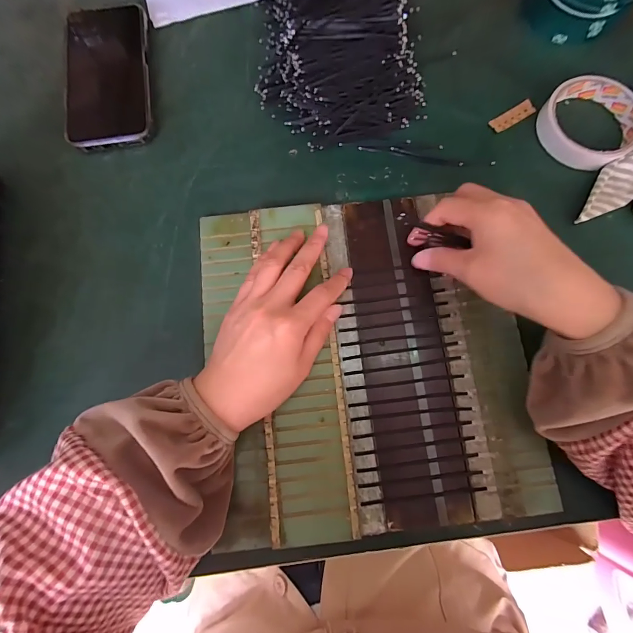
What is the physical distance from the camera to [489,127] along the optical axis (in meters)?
0.336

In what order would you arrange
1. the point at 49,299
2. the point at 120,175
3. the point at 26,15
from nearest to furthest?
the point at 49,299 → the point at 120,175 → the point at 26,15

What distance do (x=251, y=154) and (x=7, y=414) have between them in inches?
11.95

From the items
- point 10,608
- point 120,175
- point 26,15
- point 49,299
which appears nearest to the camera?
point 10,608

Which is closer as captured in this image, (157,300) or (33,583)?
(33,583)

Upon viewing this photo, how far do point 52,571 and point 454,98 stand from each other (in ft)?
1.559

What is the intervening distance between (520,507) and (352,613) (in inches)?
7.37

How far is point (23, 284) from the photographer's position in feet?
0.963

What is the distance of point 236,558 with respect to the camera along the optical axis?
0.248 metres

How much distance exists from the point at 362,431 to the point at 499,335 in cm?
13.9

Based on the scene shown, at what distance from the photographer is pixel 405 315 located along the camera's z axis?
29.1 centimetres

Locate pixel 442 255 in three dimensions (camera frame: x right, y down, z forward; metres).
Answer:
(0.099, -0.048, 0.269)

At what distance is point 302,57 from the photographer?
0.305 meters

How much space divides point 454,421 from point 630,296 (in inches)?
5.54

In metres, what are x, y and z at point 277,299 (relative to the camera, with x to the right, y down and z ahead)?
(-0.029, -0.012, 0.248)

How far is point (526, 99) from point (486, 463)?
342mm

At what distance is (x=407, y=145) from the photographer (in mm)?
333

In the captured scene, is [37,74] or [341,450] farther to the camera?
[37,74]

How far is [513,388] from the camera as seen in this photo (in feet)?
0.911

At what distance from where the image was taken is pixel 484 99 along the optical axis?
340 millimetres

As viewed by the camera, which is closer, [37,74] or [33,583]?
[33,583]

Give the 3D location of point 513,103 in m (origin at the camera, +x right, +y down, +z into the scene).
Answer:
(0.194, -0.210, 0.338)

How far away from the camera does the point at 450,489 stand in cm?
26.1
